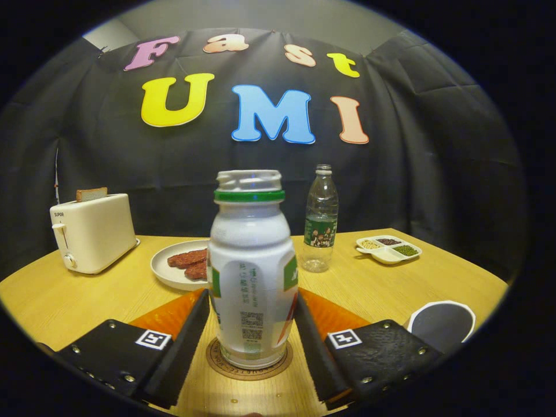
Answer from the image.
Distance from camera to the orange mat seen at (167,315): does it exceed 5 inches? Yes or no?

No

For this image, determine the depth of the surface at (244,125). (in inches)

That's 23.9 inches.

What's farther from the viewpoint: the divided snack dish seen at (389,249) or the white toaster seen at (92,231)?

It's the divided snack dish.

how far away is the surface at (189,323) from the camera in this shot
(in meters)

Looks like 0.073 meters.

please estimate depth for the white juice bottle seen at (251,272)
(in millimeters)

Looks like 88 millimeters.

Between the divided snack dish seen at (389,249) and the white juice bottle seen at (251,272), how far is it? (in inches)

Around 15.3 inches.

